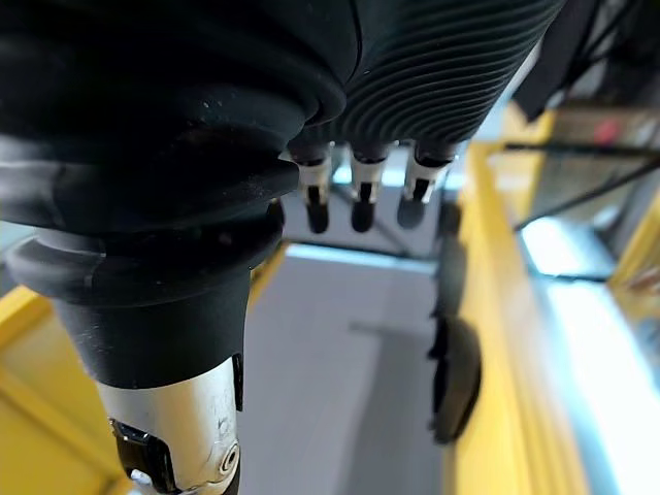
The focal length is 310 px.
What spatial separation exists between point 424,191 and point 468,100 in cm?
8.1

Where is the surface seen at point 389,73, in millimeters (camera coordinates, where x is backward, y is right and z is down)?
(-81, 17, -49)

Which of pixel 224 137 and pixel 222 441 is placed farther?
pixel 222 441

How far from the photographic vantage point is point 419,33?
0.069 m

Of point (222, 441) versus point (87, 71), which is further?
point (222, 441)

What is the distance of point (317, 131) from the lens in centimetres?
10.5

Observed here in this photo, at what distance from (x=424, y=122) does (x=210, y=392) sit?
4.09 inches

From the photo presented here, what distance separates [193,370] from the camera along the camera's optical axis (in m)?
0.069

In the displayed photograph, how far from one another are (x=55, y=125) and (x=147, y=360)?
0.045m

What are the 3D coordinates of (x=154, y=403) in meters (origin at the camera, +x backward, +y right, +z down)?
(-0.068, -0.037, 0.031)

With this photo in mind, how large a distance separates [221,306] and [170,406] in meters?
0.025

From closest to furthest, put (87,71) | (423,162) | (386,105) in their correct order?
(87,71) < (386,105) < (423,162)

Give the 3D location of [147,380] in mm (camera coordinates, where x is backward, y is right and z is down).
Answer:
(-66, -37, 25)

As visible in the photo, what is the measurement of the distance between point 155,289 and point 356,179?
0.137 metres

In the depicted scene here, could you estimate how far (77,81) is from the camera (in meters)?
0.040

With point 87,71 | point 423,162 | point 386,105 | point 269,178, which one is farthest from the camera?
point 423,162

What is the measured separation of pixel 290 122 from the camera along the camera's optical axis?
64mm

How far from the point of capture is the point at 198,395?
71 millimetres

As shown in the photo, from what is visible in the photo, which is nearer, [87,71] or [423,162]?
[87,71]

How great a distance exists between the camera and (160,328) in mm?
61

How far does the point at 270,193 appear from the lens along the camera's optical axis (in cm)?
6.3

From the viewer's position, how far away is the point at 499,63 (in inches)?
3.13

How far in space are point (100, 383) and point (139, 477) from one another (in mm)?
30
